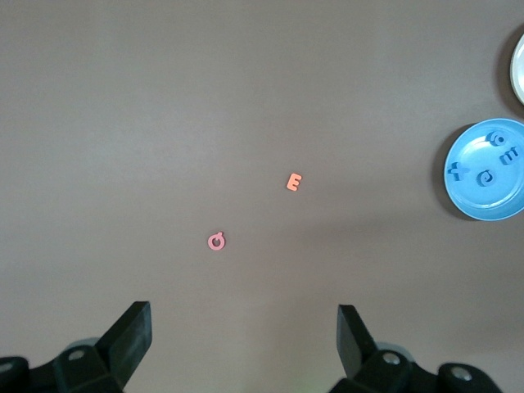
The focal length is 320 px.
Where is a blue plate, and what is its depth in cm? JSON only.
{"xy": [485, 161], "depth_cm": 62.9}
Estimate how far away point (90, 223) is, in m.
0.642
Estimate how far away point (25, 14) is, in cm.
59.1
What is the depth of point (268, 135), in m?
0.625
